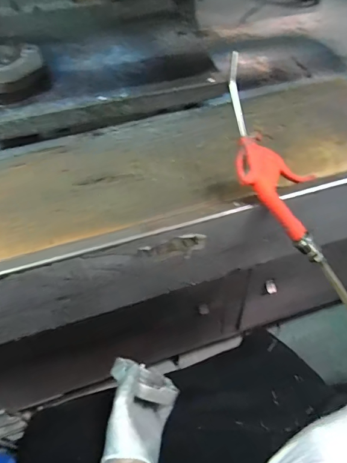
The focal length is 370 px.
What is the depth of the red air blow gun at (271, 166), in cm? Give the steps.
Edge pixels: (233, 52), (324, 261)
True span: about 26.0 cm
Apparent span = sqrt((324 - 233)^2 + (261 - 52)^2) = 228 px
Depth = focal length * true span / apparent span = 370 * 26.0 / 228 = 42.2 cm
